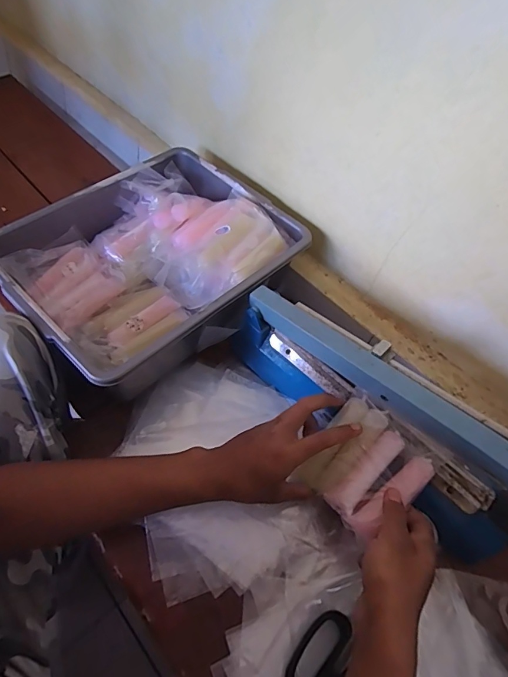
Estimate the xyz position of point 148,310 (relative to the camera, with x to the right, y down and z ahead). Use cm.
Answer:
(-15.7, -4.3, 61.2)

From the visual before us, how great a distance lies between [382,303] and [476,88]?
0.297 meters

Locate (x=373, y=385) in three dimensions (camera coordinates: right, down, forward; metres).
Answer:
(0.133, 0.051, 0.484)

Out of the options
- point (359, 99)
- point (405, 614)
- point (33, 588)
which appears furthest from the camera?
point (359, 99)

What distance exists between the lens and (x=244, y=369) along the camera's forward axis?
62.1 cm

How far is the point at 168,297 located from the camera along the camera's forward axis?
0.633 metres

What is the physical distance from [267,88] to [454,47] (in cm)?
27.5

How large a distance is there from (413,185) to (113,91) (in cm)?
72.3

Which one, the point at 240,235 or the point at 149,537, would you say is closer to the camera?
the point at 149,537

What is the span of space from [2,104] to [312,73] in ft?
2.397

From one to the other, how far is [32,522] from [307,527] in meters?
0.304

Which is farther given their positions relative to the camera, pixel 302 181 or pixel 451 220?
pixel 302 181

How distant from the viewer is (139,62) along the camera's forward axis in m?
0.800

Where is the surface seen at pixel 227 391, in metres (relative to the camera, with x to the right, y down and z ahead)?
(-0.039, 0.074, 0.593)

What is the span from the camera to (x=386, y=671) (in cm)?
34.7

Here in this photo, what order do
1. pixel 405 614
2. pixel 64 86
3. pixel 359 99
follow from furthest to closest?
1. pixel 64 86
2. pixel 359 99
3. pixel 405 614

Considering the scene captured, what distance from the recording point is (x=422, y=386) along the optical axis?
1.519 ft

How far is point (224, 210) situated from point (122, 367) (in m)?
0.302

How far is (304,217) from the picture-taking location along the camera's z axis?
663 millimetres

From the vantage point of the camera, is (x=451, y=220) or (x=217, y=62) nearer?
(x=451, y=220)

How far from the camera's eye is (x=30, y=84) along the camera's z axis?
99.1 cm

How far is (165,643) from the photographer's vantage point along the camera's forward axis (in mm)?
442

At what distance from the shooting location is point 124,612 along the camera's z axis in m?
0.697
